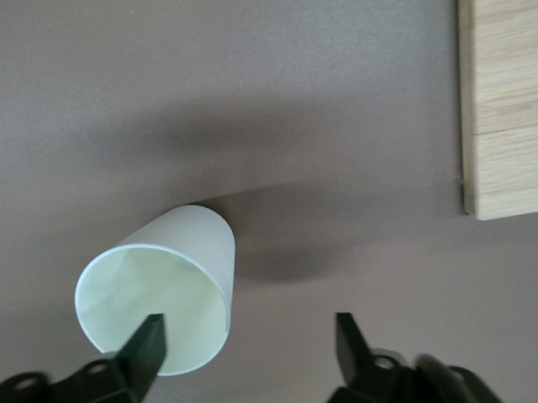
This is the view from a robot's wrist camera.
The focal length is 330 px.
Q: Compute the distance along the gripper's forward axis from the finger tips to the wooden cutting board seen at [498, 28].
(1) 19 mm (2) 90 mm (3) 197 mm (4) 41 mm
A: 1
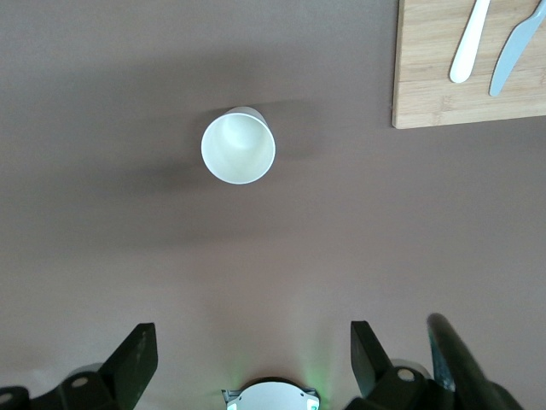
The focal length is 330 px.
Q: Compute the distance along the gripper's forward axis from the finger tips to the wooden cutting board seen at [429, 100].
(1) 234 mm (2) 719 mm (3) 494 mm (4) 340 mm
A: 1
